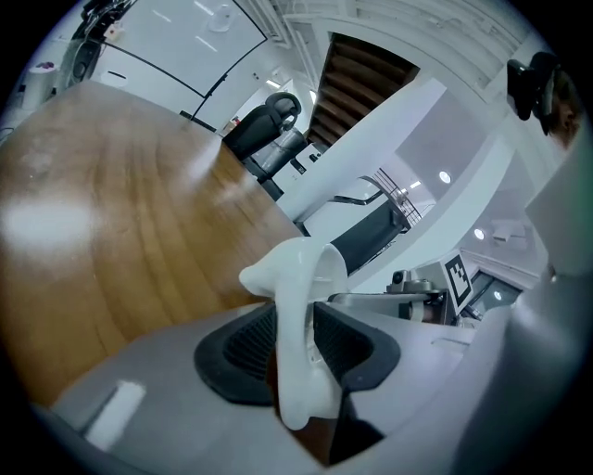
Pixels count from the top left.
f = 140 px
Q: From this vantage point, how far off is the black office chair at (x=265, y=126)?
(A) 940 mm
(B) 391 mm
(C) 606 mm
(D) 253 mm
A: C
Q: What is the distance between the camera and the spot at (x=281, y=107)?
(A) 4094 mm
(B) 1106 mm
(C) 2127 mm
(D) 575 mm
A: D
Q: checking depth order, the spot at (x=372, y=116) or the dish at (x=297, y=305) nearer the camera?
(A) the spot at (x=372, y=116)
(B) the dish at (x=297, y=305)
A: B
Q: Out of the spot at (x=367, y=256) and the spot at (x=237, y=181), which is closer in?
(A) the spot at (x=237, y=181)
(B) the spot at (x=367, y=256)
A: A
